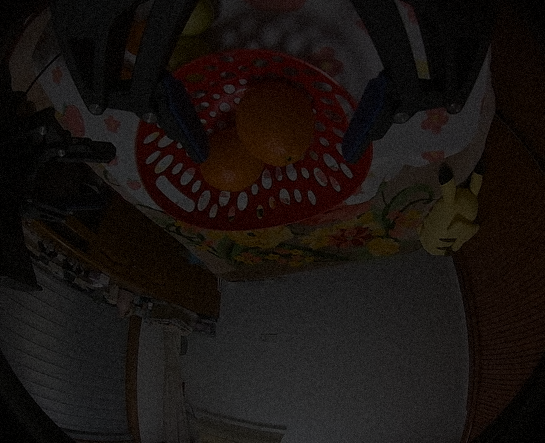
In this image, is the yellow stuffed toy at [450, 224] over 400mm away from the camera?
yes
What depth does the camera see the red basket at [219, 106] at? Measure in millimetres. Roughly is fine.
236mm
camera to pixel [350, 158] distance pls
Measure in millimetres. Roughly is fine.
105mm
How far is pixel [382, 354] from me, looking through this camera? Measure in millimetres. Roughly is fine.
1359mm
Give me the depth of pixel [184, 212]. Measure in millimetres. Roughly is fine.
265mm
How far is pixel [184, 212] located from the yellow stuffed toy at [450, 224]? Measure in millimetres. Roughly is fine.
907mm
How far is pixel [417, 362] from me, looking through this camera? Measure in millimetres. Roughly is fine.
1168mm
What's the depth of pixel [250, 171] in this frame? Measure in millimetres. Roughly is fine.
238mm
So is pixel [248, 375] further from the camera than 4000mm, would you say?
no
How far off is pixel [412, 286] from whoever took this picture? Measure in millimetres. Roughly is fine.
1606mm
